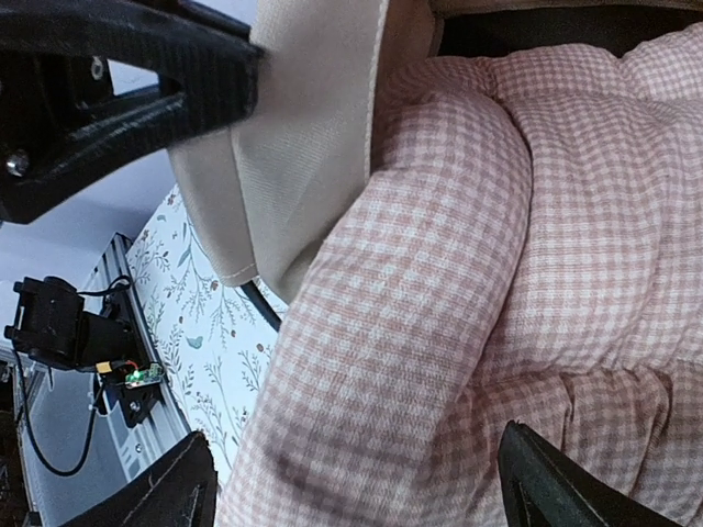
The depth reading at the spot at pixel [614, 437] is 10 cm.
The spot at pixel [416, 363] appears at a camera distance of 10 cm.
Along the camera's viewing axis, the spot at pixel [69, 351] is 30 cm out.
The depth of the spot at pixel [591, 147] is 13 cm.
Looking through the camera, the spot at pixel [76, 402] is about 42 cm away.
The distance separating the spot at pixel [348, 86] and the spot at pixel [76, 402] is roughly 59 cm.
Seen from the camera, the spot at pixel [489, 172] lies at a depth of 12 cm.
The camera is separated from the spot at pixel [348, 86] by 8 cm.
